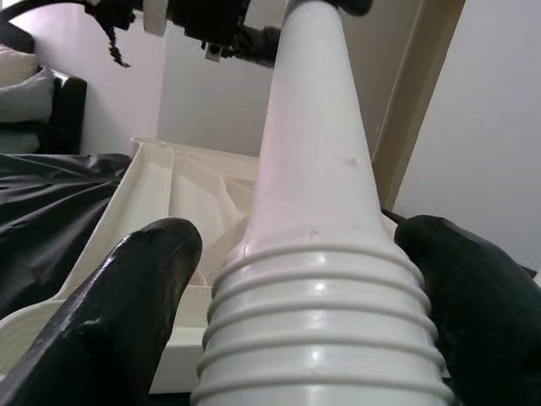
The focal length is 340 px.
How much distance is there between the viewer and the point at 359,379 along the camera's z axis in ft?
0.180

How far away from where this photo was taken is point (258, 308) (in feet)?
0.202

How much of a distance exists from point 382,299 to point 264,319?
0.071 ft

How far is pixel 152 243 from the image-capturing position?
0.251ft

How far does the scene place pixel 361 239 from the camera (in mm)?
68

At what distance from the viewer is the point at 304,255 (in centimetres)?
6.5

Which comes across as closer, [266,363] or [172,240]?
[266,363]

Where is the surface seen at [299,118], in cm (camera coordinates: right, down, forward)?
(0.8, -2.2, 9.6)

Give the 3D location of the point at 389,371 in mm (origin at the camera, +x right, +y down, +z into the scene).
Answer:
(20, 29, 57)

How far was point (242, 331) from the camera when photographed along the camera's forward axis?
0.062m

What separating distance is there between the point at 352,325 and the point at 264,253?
0.81 inches

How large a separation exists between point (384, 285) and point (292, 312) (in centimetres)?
1.8

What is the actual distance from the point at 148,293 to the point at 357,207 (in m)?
0.047

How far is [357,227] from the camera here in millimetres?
71

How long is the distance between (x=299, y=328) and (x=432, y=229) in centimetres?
4.3

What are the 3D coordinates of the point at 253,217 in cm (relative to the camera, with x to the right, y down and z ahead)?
(-0.4, 0.5, 8.4)

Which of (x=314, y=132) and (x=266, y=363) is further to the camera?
(x=314, y=132)

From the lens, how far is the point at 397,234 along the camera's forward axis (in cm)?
8.7

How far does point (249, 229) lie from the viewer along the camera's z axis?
0.265 ft

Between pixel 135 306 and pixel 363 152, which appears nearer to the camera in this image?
pixel 135 306

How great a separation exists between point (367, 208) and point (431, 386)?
0.118 ft
